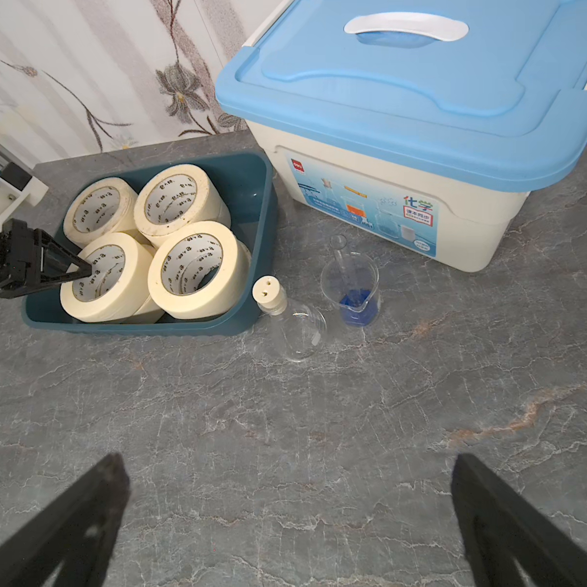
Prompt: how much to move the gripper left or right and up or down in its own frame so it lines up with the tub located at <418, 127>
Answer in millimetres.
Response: To center the tub located at <418, 127> on the tool axis, the gripper moves 94 mm to the right and 76 mm up.

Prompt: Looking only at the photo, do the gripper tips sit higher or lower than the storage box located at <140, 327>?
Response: The gripper tips are lower in the photo.

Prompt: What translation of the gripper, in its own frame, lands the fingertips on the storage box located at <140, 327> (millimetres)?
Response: The gripper should go 176 mm to the left, 129 mm down and 265 mm forward.

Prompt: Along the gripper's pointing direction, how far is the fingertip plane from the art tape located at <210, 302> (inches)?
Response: Close to 10.1 in.

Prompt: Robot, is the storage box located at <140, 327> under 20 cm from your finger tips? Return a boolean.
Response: False

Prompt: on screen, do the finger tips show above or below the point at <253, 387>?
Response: The finger tips appear below the point at <253, 387> in the image.

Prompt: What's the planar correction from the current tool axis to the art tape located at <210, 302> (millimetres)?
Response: Aligning the claw with the art tape located at <210, 302> in the tool frame takes 87 mm to the left and 92 mm down.

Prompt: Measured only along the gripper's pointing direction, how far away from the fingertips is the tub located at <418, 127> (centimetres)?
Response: 20.1 cm along the approach axis.

